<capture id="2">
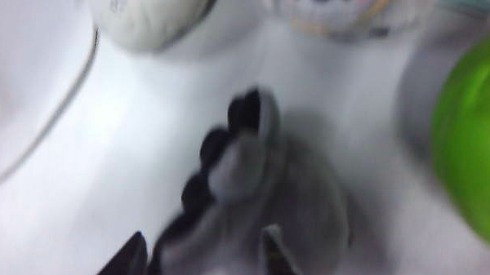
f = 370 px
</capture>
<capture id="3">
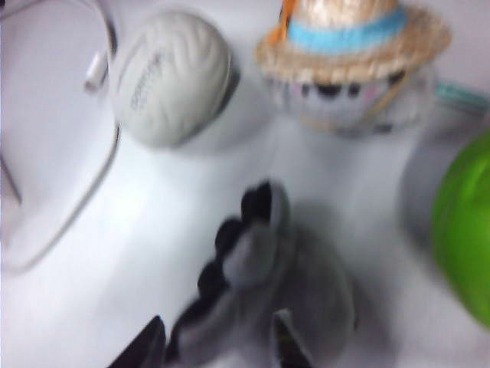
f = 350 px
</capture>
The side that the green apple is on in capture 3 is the right.
